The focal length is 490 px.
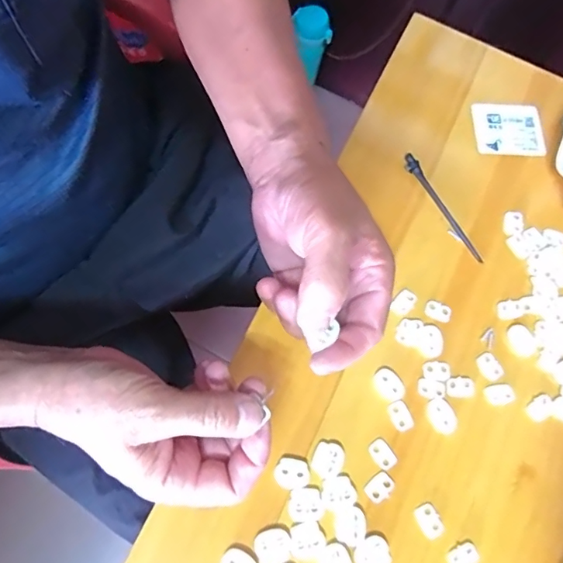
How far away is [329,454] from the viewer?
13.27 inches

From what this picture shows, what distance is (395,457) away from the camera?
1.131 feet

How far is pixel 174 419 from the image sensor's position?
25.3cm

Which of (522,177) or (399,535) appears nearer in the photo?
(399,535)

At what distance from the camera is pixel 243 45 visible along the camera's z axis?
32.7cm

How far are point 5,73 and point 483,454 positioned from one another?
1.253 ft

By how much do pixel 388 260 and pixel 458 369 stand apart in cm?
12.3

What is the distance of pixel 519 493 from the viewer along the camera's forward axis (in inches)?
13.89

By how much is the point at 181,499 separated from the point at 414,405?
17.7 cm

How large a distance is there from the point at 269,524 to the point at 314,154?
9.30 inches

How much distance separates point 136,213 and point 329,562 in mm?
292

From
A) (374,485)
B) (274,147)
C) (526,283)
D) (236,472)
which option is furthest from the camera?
(526,283)

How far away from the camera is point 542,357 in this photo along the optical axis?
1.255 ft

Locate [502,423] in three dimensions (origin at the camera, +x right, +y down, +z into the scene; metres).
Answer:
(0.156, 0.101, 0.365)

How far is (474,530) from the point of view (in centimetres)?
34.1

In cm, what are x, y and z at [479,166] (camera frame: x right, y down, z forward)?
(16.6, -9.8, 43.2)

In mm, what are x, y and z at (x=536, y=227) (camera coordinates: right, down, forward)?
(205, -44, 416)

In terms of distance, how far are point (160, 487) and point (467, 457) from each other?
213mm

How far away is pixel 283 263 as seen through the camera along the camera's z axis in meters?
0.323

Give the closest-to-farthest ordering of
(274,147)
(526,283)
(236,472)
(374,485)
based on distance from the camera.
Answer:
(236,472), (274,147), (374,485), (526,283)

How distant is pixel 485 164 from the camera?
43.4cm
